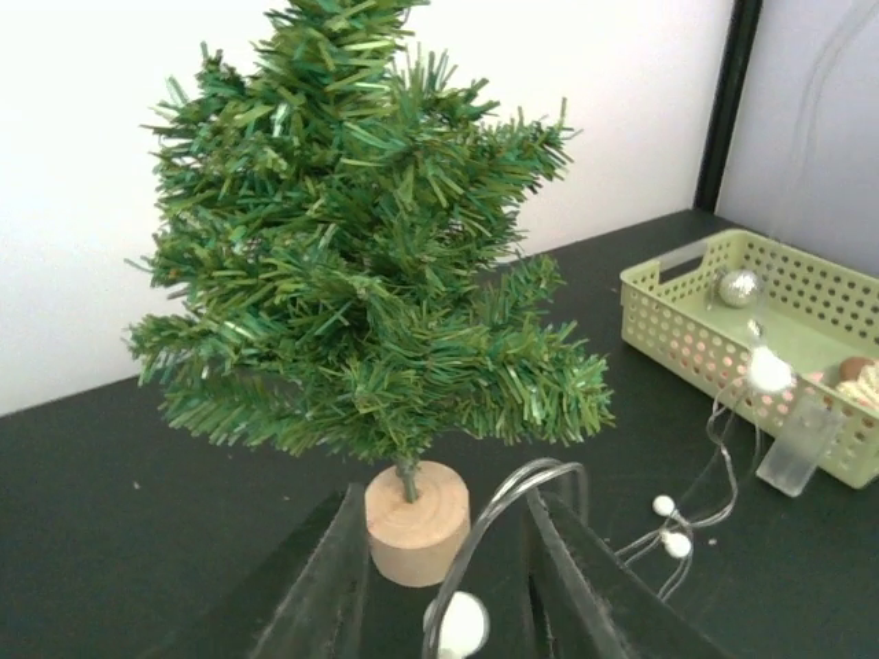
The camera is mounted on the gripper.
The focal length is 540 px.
Operator: With depth measured from the camera, does `depth(the tree) < depth(the white bulb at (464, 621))` hold?
Robot: yes
Operator: If a torch held at the camera lights two identical objects, which ends up lit more weakly, the tree or the white bulb?
Robot: the white bulb
